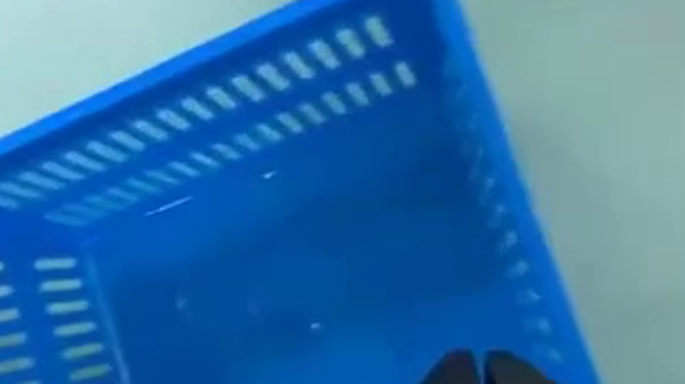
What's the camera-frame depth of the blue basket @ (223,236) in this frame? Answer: 0.214 m.
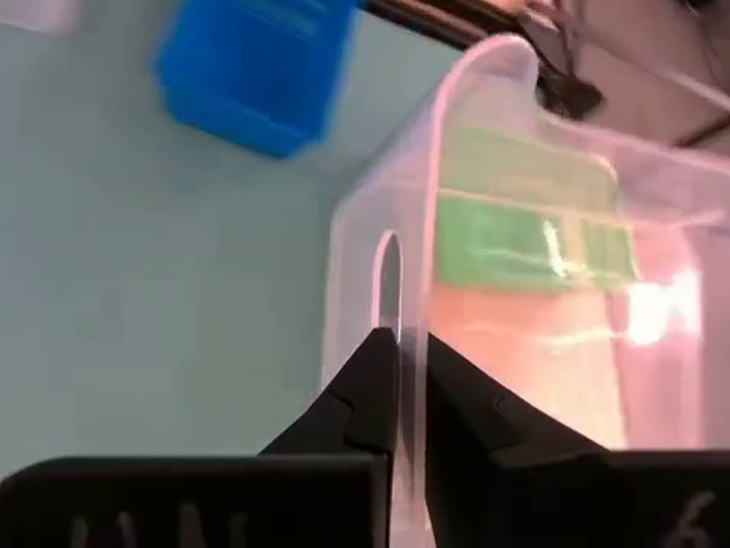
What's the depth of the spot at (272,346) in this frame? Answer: 0.324 m.
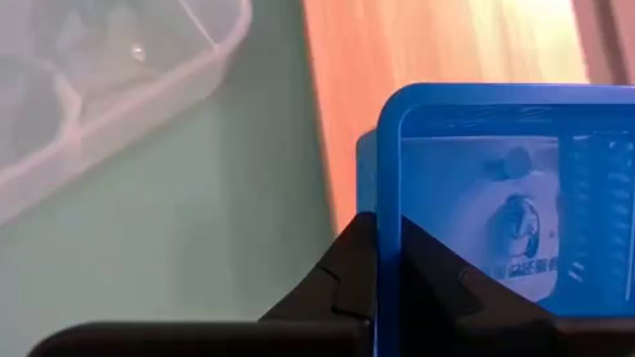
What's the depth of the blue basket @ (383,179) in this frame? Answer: 0.083 m.
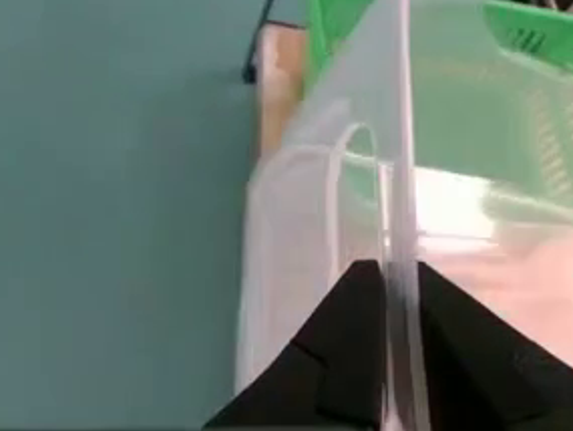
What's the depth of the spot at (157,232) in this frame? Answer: 0.314 m.
